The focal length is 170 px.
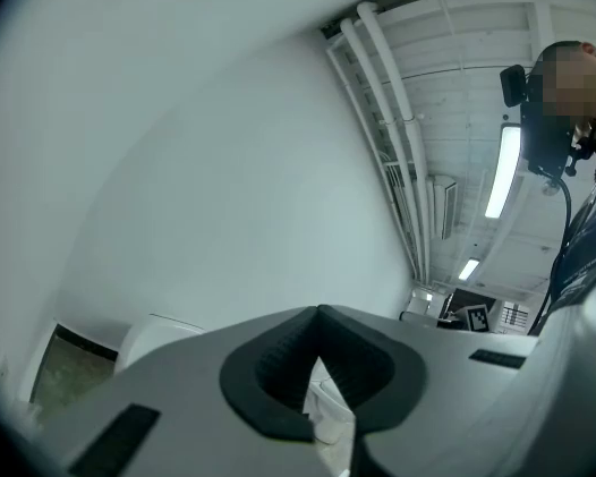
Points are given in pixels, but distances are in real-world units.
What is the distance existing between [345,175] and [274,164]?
114.3 cm

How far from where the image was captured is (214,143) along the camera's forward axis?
1161mm

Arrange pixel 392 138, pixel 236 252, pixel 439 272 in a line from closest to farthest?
pixel 236 252
pixel 392 138
pixel 439 272

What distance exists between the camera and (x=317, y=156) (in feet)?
6.17

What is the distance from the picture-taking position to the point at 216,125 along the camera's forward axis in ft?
3.70

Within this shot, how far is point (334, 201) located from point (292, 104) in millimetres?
1281

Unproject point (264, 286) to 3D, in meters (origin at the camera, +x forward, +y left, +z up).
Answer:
(1.697, 0.335, -0.474)

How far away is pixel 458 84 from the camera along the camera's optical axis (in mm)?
1106

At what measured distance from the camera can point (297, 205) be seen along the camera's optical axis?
181.6 centimetres

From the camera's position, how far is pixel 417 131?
180.6cm

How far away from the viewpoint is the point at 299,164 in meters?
1.74

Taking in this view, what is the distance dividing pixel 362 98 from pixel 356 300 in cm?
351.6

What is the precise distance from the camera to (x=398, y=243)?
4.00 m

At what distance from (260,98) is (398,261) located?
4.61 meters

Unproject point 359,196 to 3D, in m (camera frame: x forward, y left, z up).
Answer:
(2.550, -0.982, 0.666)

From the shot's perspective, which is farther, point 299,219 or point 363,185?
point 363,185

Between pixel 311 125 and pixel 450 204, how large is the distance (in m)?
3.08

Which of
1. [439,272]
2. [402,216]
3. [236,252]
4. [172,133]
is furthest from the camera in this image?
[439,272]

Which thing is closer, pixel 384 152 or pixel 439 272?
pixel 384 152

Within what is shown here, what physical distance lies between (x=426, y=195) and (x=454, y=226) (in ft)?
5.30

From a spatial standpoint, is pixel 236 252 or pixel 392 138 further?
pixel 392 138

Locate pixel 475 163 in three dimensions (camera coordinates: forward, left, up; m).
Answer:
(1.809, -2.978, 1.208)

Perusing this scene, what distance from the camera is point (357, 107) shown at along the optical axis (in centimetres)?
196.5
